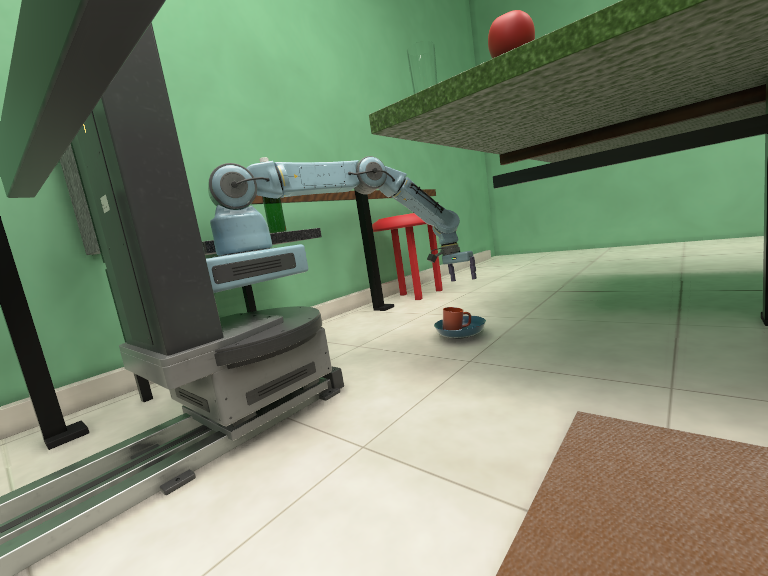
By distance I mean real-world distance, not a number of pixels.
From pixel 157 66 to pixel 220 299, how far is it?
3.596ft

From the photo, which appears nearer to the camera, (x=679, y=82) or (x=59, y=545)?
(x=59, y=545)

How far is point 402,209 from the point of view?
8.790 ft

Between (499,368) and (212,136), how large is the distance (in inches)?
61.28

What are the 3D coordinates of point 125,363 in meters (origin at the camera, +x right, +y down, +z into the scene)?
(-0.640, 0.187, 0.885)

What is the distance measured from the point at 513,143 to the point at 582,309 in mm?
739

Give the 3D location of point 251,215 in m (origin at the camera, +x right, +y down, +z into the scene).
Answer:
(-0.345, -0.189, 0.929)

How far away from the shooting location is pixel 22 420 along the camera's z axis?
1.12 m

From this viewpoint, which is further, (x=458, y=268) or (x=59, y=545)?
(x=458, y=268)

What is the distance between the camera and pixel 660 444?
0.62 meters

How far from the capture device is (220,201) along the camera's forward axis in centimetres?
91.4

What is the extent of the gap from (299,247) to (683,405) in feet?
3.16

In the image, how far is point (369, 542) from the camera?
20.72 inches

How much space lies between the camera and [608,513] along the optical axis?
499mm

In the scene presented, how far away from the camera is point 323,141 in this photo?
210.9cm

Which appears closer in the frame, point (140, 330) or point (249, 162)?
point (140, 330)

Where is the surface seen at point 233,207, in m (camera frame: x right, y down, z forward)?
(-0.391, -0.209, 0.928)

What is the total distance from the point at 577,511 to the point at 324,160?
6.657ft

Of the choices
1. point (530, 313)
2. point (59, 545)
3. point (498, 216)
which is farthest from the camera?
point (498, 216)

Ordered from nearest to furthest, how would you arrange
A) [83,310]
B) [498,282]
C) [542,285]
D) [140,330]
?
[140,330], [83,310], [542,285], [498,282]

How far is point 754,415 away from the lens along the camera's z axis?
0.68m

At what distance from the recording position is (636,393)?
31.90 inches

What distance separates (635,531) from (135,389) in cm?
154.1
